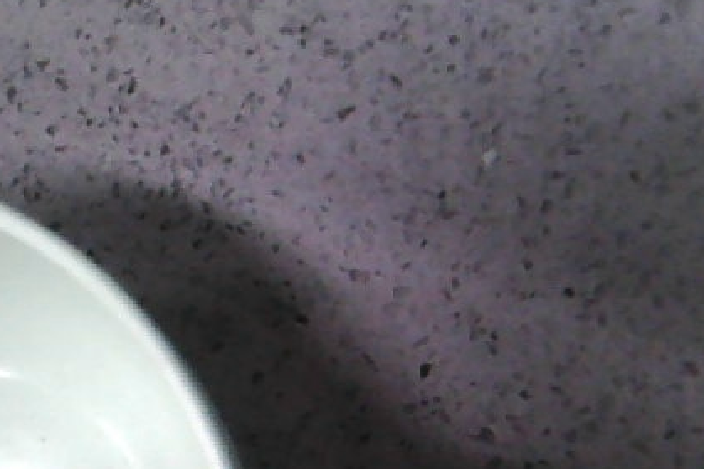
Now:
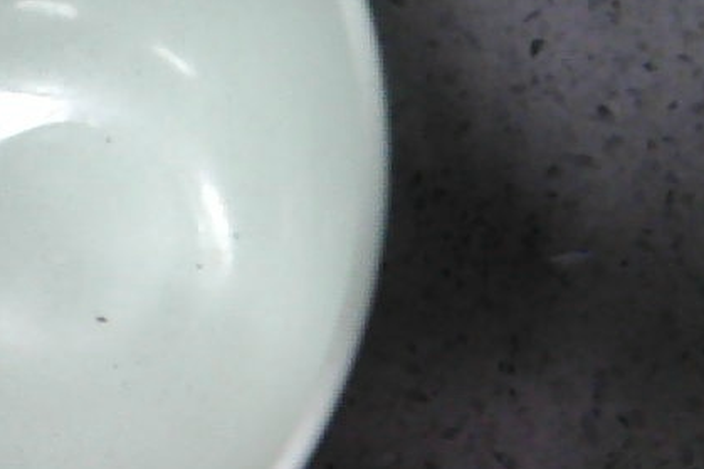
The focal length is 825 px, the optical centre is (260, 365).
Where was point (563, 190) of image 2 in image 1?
out of view
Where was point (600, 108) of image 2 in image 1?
[481, 433]
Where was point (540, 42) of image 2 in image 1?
[427, 369]
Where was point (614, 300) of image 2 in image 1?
out of view
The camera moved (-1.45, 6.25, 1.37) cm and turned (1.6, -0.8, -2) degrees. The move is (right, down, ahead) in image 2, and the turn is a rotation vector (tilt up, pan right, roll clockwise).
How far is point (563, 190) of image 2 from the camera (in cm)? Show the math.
Match in image 1: out of view, so can't triangulate
Depth by eye ≈ 14.3 cm
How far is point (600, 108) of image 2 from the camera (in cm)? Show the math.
Match in image 1: (481, 433)
Lens distortion: small
Without the rotation = (481, 433) rotated by (-1.6, 0.8, 2) degrees = (491, 464)
Shift in y = 464 - 108 = 356 px
Pixels from centre = 464 - 365 = 99 px
Depth = (focal length * move down - pixels from centre * move ahead) / shift = (825 * 6.25 - 99 * 1.37) / 356 = (5156.25 - 135.63) / 356 = 5020.62 / 356 = 14.1 cm
